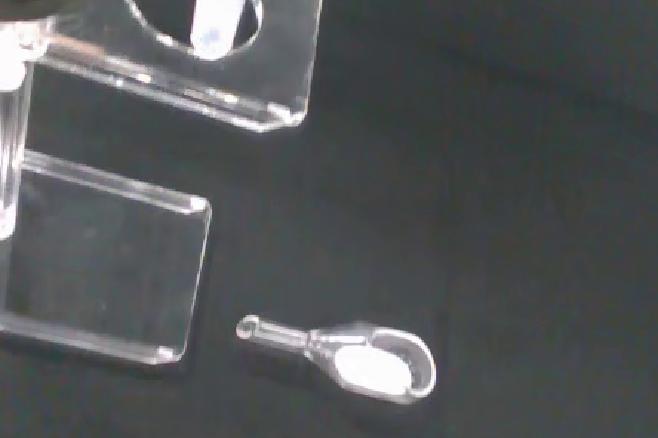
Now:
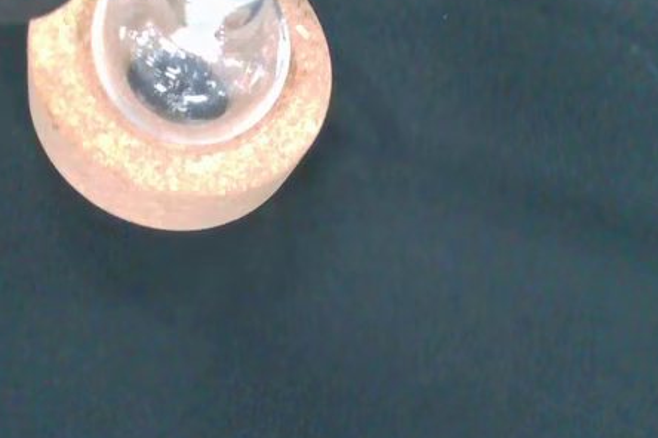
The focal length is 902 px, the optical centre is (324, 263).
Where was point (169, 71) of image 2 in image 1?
out of view
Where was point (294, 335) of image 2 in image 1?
out of view
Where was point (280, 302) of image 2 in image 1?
out of view
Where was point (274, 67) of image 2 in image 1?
out of view
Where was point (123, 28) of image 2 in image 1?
out of view
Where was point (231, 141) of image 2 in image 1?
out of view
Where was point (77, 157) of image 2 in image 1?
out of view
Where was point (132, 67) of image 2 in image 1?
out of view
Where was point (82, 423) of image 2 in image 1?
out of view
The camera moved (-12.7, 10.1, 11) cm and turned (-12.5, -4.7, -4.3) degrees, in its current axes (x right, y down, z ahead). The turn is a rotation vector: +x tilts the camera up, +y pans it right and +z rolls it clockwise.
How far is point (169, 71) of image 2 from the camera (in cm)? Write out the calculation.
In image 1: out of view, so can't triangulate
Estimated depth ≈ 22.6 cm
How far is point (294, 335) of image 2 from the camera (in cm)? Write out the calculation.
In image 1: out of view, so can't triangulate
Estimated depth ≈ 25.6 cm
